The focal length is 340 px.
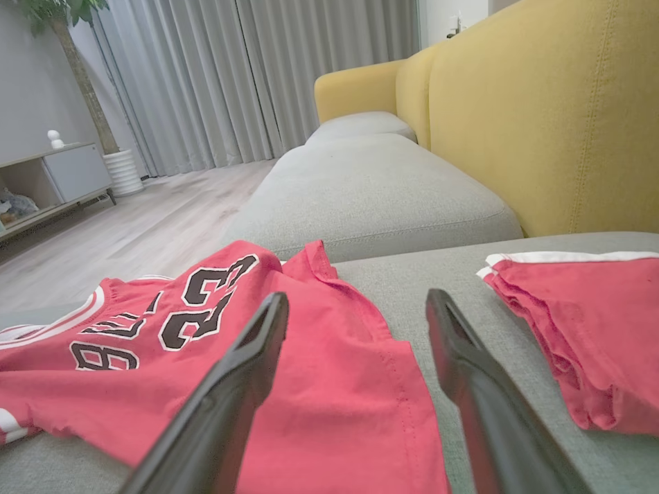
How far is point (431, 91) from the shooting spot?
4.548 feet

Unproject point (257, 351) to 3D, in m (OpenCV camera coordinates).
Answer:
(-0.018, 0.026, 0.083)

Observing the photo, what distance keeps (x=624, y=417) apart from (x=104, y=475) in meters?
0.269

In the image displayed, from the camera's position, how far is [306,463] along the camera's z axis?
16.2cm

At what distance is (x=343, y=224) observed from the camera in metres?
0.590

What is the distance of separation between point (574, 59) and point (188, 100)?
12.284 feet

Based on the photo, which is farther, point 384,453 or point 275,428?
point 275,428

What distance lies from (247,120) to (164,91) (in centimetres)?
82.6

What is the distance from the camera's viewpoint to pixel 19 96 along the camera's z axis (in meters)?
2.527

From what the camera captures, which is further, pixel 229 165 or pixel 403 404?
pixel 229 165

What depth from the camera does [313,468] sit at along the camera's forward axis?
0.521 ft

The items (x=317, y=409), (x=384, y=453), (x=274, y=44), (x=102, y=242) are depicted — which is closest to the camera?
(x=384, y=453)

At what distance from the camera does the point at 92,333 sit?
0.922 ft

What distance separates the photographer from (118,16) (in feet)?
10.838

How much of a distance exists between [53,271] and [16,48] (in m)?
1.980

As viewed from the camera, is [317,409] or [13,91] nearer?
[317,409]

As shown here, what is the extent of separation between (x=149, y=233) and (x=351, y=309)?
2.014 metres

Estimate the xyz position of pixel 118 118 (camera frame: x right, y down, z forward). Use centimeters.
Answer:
(-206.8, -125.9, 353.8)

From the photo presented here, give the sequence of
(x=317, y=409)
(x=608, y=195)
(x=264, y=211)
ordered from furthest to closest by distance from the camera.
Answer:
(x=264, y=211) > (x=608, y=195) > (x=317, y=409)

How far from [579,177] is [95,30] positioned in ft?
14.077

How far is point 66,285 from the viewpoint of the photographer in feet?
4.933

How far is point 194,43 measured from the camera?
10.989 feet

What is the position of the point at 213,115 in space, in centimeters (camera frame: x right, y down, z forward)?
(-115.1, -131.1, 358.8)
